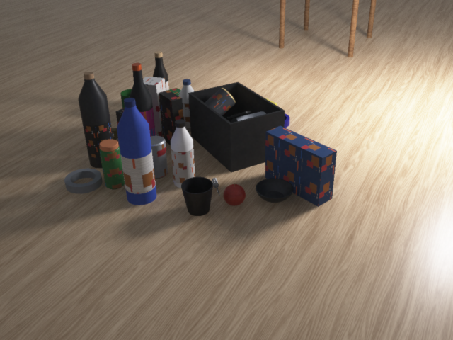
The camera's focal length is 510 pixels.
Compute the norm of the vector from the bottle at column 94, row 117 to the box at column 301, row 164. Answer in metres. Digits only. 0.65
what is distance of the bottle at column 94, row 117 to the camera
Answer in metres. Digits only. 1.57
Could you estimate how far the box at column 301, row 164 is from the camera (metres)? Digits only. 1.44
